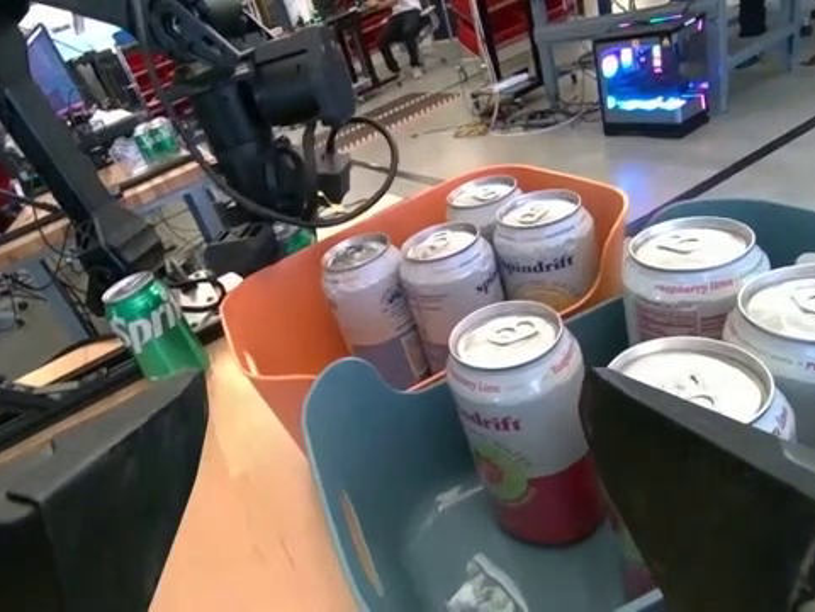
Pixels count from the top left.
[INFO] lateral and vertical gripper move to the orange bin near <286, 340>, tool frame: left: 2.6 in / down: 5.3 in
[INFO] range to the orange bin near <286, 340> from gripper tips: 14.3 in
